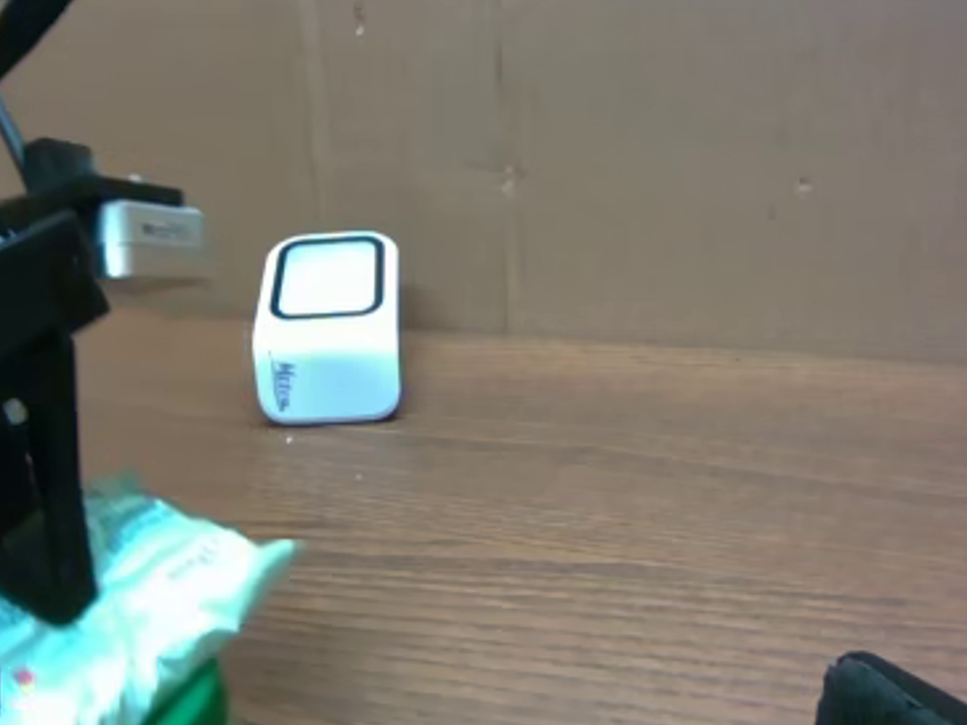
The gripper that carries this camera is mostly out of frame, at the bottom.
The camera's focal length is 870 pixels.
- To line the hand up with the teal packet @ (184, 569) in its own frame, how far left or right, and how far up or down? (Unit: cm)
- 6.5 cm left / 8.1 cm down
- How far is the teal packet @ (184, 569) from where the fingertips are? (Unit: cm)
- ~16.6 cm
